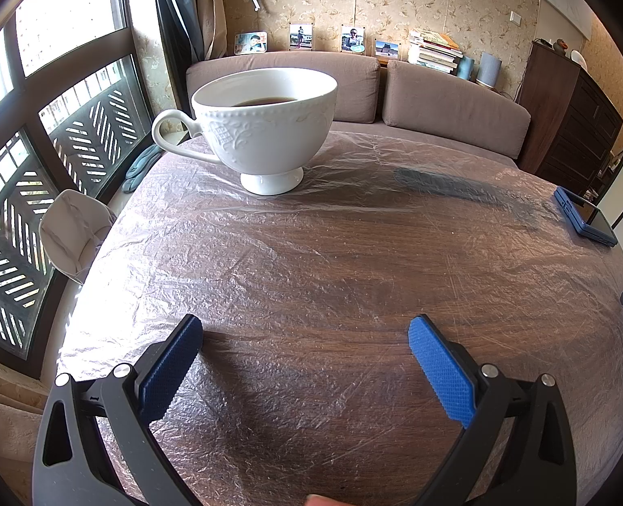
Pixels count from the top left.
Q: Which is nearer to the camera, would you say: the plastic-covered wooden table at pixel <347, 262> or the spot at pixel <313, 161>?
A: Closer: the plastic-covered wooden table at pixel <347, 262>
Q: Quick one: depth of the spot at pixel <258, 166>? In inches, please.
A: The depth is 4.8 inches.
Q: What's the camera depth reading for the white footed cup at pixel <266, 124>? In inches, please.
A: 3.8 inches, roughly.
